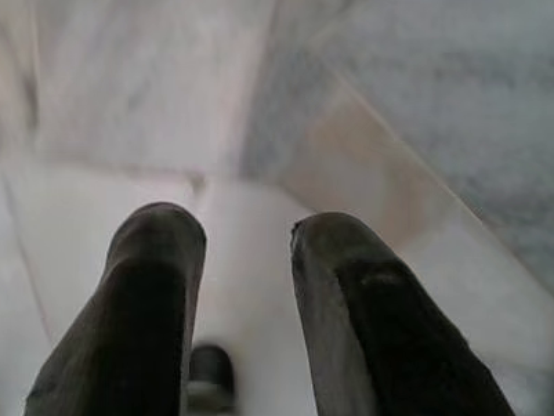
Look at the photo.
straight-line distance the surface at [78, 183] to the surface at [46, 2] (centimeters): 22.5
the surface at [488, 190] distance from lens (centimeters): 68.5
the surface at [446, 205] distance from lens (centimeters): 67.8
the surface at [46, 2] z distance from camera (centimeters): 64.2
